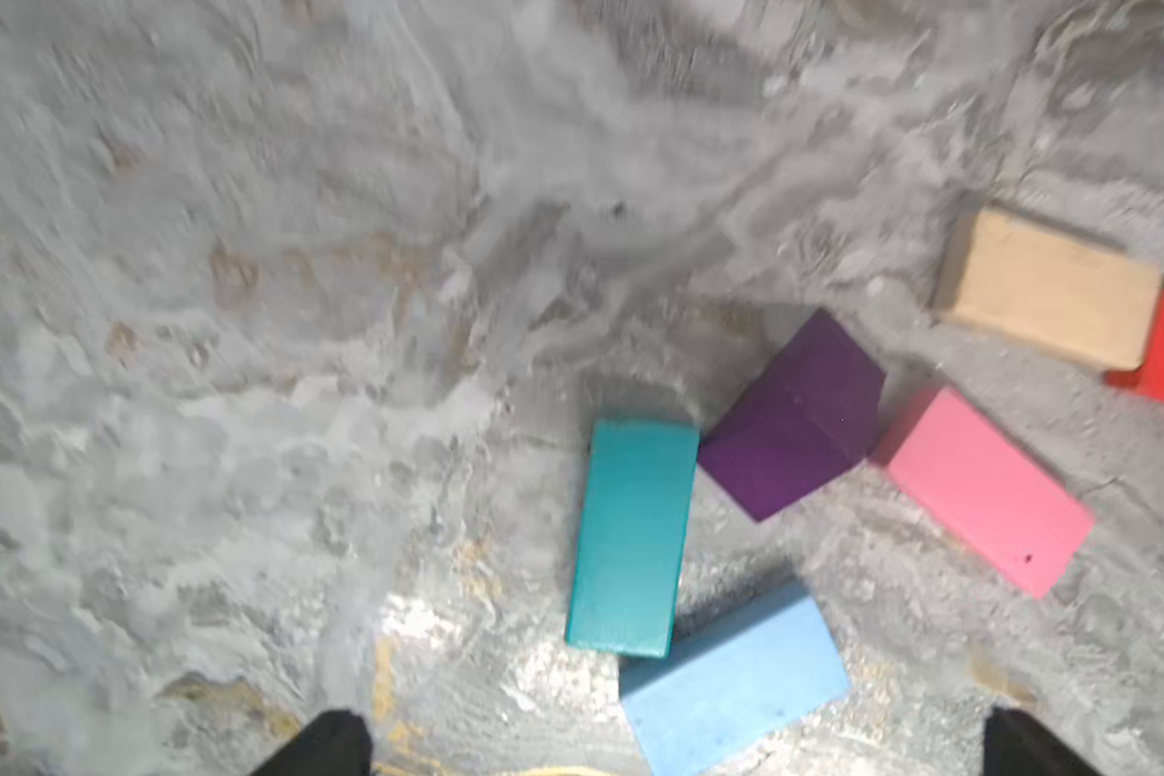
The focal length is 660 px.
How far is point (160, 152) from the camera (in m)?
0.182
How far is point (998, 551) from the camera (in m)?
0.189
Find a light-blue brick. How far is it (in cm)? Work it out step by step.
Location: (732, 681)
Edges: (632, 733), (828, 627)
Size in the image = sqrt((828 - 632)^2 + (733 - 627)^2) = 223 px
Real size ≈ 6.1 cm
Depth = focal length * real size / size in the image = 660 * 6.1 / 223 = 18.1 cm
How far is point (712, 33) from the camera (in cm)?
19.3
